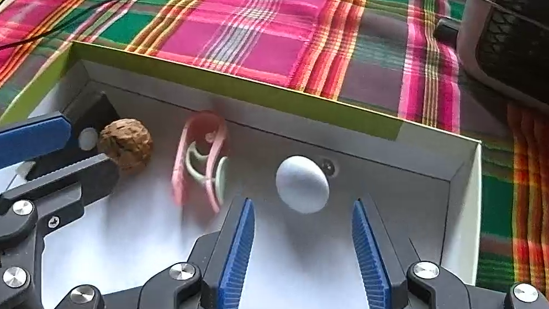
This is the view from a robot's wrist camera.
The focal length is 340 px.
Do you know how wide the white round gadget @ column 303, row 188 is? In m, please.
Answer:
0.025 m
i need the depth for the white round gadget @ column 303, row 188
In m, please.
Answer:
0.139 m
